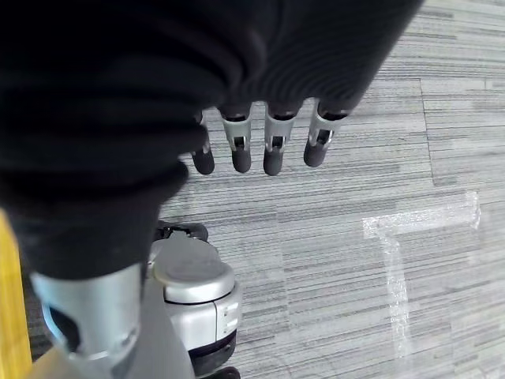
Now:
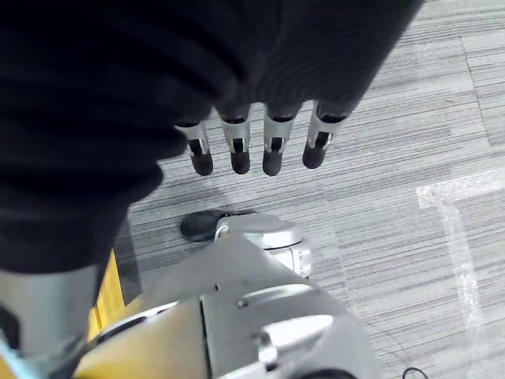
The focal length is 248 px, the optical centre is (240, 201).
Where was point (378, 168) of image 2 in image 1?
[330, 195]
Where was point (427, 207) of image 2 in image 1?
[371, 237]
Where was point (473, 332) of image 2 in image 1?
[401, 361]
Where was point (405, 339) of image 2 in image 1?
[339, 365]
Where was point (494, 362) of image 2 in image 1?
out of view
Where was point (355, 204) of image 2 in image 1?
[305, 229]
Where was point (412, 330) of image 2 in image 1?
[345, 356]
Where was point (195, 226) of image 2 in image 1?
hidden
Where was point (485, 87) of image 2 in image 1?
[436, 130]
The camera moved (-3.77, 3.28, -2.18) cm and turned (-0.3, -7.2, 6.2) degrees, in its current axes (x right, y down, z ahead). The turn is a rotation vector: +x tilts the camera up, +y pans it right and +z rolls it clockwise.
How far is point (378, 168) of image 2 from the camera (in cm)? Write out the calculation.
Match in image 1: (330, 195)
Lens distortion: small
Corrected for the turn = (330, 195) rotated by (0.3, 7.2, -6.2) degrees = (366, 181)
Shift in y = 181 − 168 = 13 px
Pixels from centre = 181 − 201 = -20 px
Depth = (focal length × move down − pixels from centre × move ahead) ÷ shift = (248 × 3.28 − (-20) × (-2.18)) ÷ 13 = (813.44 − 43.6) ÷ 13 = 769.84 ÷ 13 = 59.2 cm
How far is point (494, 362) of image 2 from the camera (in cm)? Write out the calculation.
Match in image 1: out of view, so can't triangulate
Depth ≈ 57.8 cm
